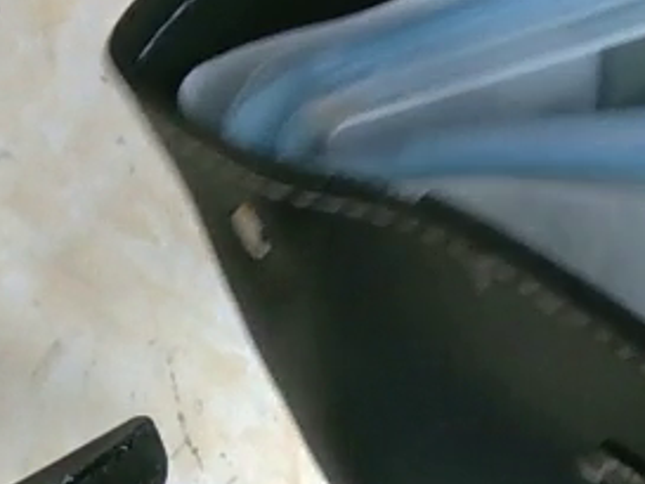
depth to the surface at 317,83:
0.123 m
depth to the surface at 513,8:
0.124 m
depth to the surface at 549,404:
0.122 m
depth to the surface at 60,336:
0.272 m
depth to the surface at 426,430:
0.135 m
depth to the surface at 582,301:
0.115 m
